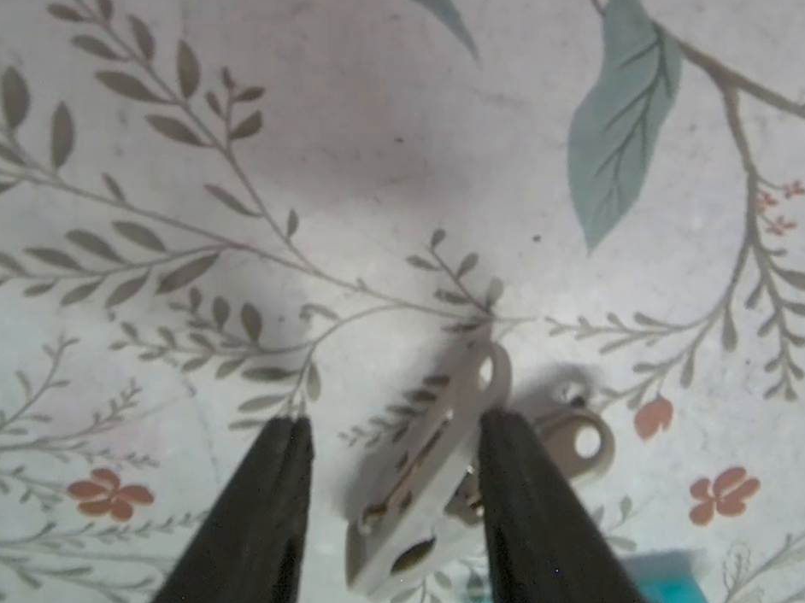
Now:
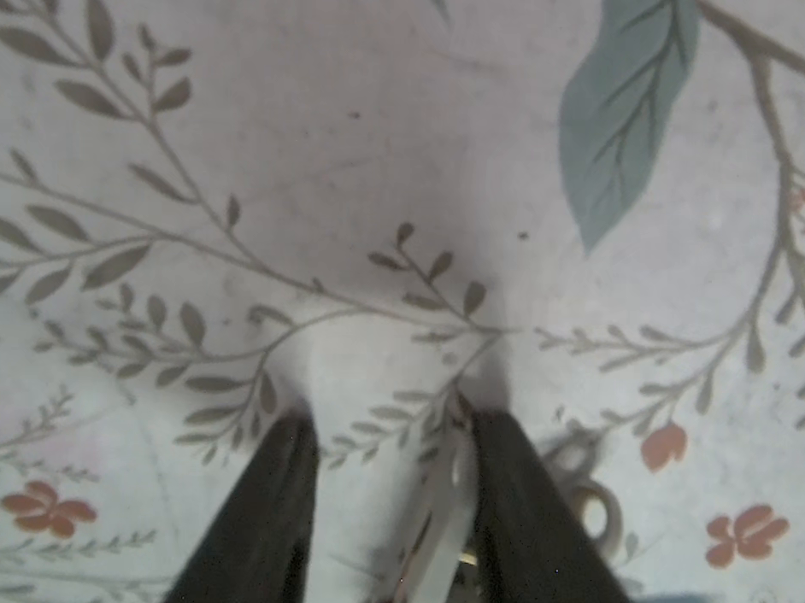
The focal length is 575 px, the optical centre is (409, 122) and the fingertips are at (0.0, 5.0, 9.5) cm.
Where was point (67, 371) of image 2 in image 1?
[137, 366]
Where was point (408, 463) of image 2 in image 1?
[431, 440]
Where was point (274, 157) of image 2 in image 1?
[330, 176]
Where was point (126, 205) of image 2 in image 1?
[200, 219]
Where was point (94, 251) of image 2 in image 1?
[169, 260]
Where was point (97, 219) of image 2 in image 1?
[174, 231]
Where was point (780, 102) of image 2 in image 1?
[747, 124]
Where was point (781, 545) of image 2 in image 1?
[753, 502]
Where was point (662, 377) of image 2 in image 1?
[652, 357]
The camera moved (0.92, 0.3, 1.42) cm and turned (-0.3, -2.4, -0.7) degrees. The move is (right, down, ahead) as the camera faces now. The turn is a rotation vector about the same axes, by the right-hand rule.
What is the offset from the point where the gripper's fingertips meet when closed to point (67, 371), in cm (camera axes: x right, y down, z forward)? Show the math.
Match in image 1: (137, 366)
Lens distortion: small
Corrected for the turn = (137, 366) rotated by (0.3, 2.4, 0.7) degrees = (164, 355)
Disparity in x = 164 - 67 = 97 px
Pixels from centre = 164 - 409 = -245 px
Depth = (focal length * move right - pixels from centre * move ahead) / disparity = (575 * 0.92 - (-245) * 1.42) / 97 = (529 - (-347.9)) / 97 = 876.9 / 97 = 9.0 cm
Right of the camera ~ -5.4 cm
Down from the camera ~ 3.7 cm
Offset = (right, down, depth) - fingertips = (-5.4, 3.7, 9.0) - (0.0, 5.0, 9.5) = (-5.4, -1.3, -0.5) cm
If I closed now, would that point be between the fingertips? no
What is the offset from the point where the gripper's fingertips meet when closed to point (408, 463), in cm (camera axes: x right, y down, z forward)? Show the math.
Match in image 1: (431, 440)
Lens distortion: small
Corrected for the turn = (431, 440) rotated by (0.3, 2.4, 0.7) degrees = (451, 437)
Disparity in x = 451 - 408 = 43 px
Pixels from centre = 451 - 409 = 42 px
Depth = (focal length * move right - pixels from centre * move ahead) / disparity = (575 * 0.92 - 42 * 1.42) / 43 = (529 - 59.64) / 43 = 469.36 / 43 = 10.9 cm
Right of the camera ~ 0.0 cm
Down from the camera ~ 6.1 cm
Offset = (right, down, depth) - fingertips = (0.0, 6.1, 10.9) - (0.0, 5.0, 9.5) = (0.0, 1.1, 1.4) cm
If I closed now, would that point be between the fingertips? maybe
